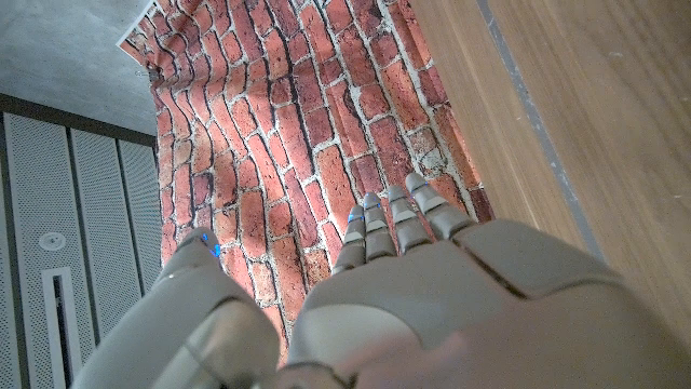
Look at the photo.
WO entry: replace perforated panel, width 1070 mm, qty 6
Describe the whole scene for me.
A grey robotic hand reaches up from the bottom of the frame toward a wrinkled sheet printed with red bricks. A brown wood-grain surface is on the right, and light grey perforated panels are on the left. The view is tilted.
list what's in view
A grey robotic hand, a brick-print sheet, a wood-grain surface, perforated panels and a plain grey surface.
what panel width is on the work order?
1070 mm
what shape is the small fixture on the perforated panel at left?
Round
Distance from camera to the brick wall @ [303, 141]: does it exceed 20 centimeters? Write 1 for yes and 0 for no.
1
